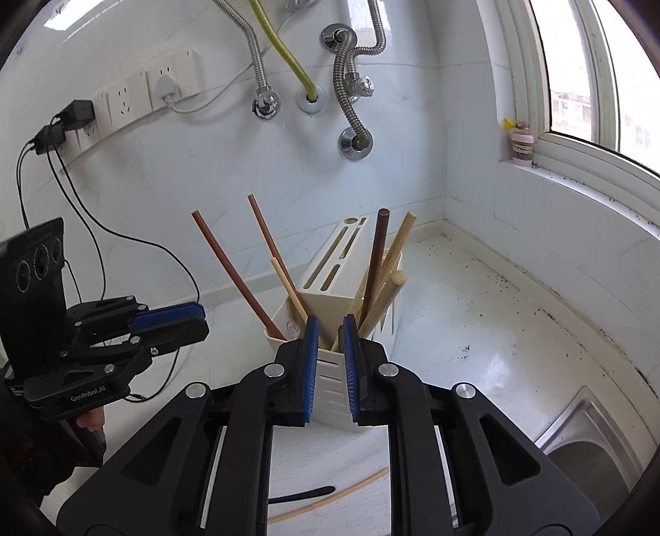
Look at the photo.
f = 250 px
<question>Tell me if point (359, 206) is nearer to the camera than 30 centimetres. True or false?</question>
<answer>False.</answer>
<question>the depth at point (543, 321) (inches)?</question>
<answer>11.9 inches or so.</answer>
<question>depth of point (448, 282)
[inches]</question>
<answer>About 17.1 inches.</answer>
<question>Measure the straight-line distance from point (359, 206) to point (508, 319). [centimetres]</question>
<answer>Close to 34.8 centimetres.</answer>
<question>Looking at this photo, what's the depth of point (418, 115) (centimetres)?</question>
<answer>Point (418, 115) sits about 42.7 centimetres away.</answer>
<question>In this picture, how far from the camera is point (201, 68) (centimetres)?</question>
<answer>Around 28.0 centimetres.</answer>
